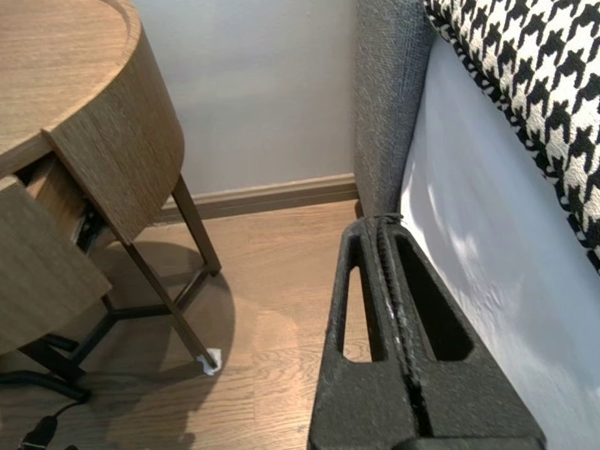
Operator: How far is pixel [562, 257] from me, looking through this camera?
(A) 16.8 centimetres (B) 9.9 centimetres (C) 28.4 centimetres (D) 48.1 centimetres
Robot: (C) 28.4 centimetres
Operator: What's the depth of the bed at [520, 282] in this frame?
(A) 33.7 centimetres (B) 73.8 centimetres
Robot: (A) 33.7 centimetres
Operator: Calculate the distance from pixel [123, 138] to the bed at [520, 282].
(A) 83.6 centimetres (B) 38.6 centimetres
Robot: (B) 38.6 centimetres
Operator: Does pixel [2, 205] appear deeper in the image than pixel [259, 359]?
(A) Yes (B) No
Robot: (B) No
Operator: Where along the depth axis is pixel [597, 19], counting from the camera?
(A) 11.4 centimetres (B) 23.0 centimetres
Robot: (B) 23.0 centimetres
